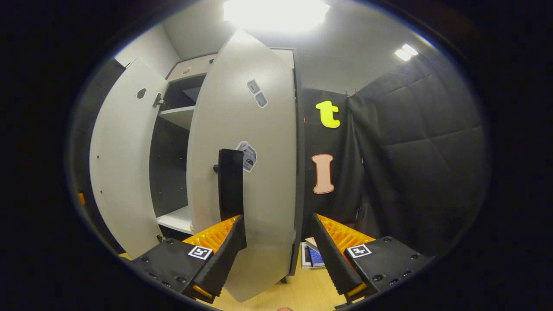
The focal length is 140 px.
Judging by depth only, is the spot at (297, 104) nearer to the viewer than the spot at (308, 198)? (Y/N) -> Y
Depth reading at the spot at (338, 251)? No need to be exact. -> approx. 7 centimetres
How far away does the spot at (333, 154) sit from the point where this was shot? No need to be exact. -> approx. 95 centimetres
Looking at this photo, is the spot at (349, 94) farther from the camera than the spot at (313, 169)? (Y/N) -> Y
